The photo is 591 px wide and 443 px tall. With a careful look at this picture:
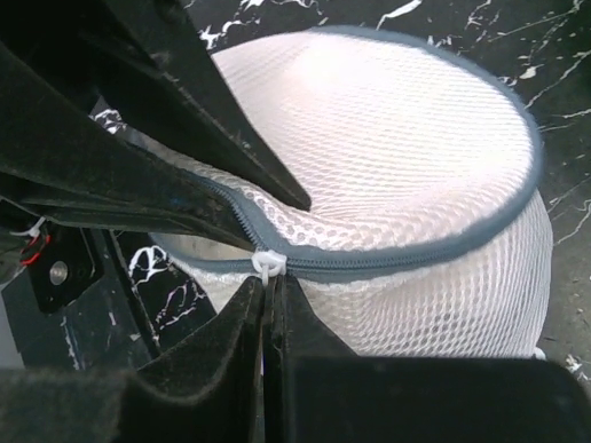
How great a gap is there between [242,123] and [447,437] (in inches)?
4.63

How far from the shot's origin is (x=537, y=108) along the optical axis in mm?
282

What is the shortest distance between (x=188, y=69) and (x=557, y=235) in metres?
0.222

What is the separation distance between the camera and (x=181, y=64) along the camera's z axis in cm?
12.1

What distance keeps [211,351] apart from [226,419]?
2.1cm

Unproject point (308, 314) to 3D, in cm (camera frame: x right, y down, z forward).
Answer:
(0.3, 2.1, 11.1)

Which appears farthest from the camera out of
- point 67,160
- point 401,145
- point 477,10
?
point 477,10

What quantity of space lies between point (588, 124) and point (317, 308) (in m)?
0.209

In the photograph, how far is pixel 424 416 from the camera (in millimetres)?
33

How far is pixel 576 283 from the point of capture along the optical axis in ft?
0.838

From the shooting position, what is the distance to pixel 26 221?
41.1 cm

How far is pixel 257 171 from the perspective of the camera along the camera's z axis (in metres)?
0.148

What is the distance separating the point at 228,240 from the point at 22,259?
0.364 meters

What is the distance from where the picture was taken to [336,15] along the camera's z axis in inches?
13.92

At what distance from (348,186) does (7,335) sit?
396 mm

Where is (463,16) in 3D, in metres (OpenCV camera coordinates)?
(0.105, -0.129, 0.313)

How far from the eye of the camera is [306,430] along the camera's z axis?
0.036 meters

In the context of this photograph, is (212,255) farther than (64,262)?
No

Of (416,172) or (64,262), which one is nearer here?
(416,172)

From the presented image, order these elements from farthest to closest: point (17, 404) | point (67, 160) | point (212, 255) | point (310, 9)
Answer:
point (310, 9) > point (212, 255) > point (67, 160) > point (17, 404)

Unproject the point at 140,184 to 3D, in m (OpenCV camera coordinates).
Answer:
(-0.038, -0.009, 0.121)

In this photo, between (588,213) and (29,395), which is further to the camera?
(588,213)

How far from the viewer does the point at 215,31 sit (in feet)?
1.312
